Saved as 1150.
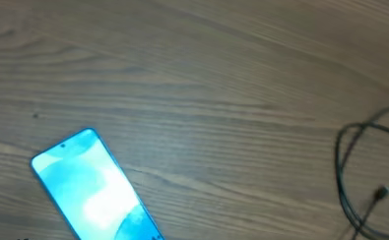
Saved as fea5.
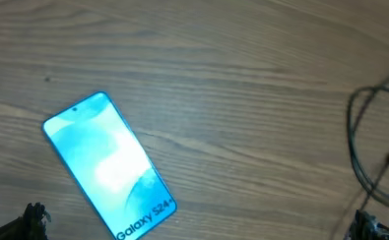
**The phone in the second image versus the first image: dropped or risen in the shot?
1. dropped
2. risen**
2

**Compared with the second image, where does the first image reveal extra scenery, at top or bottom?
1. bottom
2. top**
2

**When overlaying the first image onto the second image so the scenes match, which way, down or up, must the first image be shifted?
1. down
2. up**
2

